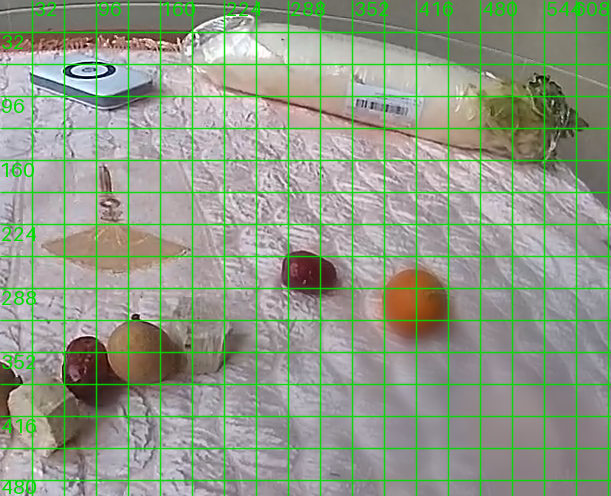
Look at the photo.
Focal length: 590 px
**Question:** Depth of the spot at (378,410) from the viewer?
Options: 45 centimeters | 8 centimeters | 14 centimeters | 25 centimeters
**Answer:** 25 centimeters

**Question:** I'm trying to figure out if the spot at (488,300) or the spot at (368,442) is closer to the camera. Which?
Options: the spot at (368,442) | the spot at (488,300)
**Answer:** the spot at (368,442)

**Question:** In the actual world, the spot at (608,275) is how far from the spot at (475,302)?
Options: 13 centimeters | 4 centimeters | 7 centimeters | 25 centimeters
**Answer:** 13 centimeters

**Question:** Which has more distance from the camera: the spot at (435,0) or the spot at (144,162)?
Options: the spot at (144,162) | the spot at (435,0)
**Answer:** the spot at (435,0)

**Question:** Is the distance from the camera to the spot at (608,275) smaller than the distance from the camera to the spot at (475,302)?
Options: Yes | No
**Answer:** No

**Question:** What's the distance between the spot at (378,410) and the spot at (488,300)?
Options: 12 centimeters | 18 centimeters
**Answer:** 12 centimeters

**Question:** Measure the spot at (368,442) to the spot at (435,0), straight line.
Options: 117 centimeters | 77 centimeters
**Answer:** 77 centimeters

